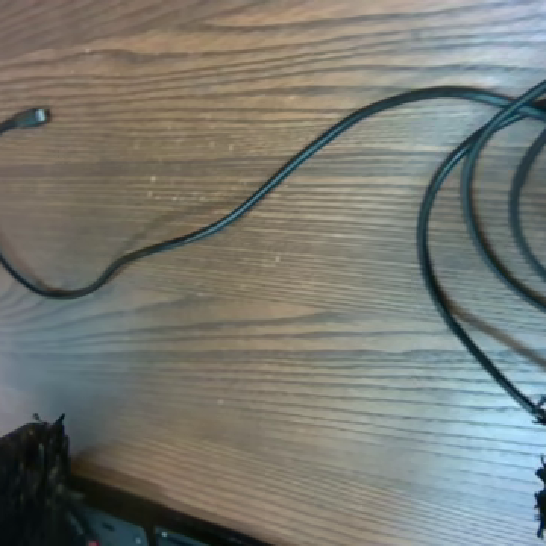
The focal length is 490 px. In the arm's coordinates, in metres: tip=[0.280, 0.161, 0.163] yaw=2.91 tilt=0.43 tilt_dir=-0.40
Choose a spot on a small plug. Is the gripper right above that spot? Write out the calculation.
Small plug: at (32, 119)
Where the gripper would land: (455, 230)
Error right in the picture ≈ -0.287 m
Error up in the picture ≈ 0.045 m
Picture right, in the arm's axes = (cos(yaw), sin(yaw)) = (cos(2.91), sin(2.91)) = (-0.973, 0.230)
Picture up, in the arm's axes = (-sin(yaw), cos(yaw)) = (-0.230, -0.973)
Move = error right × picture right + error up × picture up = -0.287 × (-0.973, 0.230) + 0.045 × (-0.230, -0.973) = (0.269, -0.110) m
Target = tip + move = (0.280, 0.161) + (0.269, -0.110) = (0.549, 0.051) m
Length of the move = √(0.269² + (-0.110)²) = 0.291 m
Lined up (within 0.02 m)? 0.291 ≥ 0.02, so no
